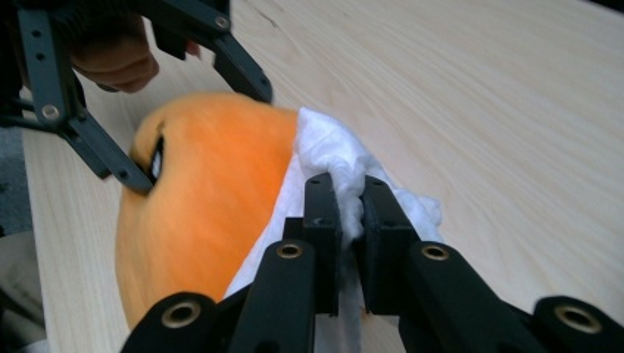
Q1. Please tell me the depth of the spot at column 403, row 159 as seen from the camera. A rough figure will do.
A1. 24 cm

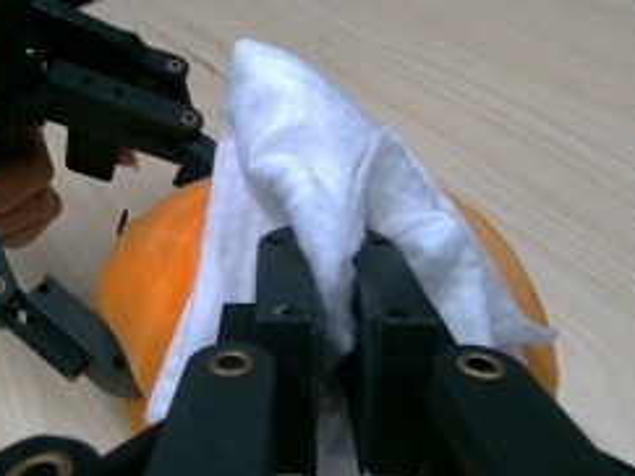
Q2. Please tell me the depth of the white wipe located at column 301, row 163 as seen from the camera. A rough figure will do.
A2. 10 cm

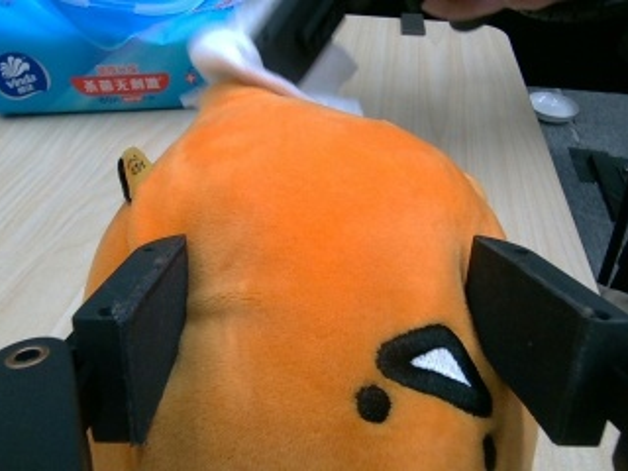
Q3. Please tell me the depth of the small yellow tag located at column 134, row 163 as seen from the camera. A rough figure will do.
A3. 10 cm

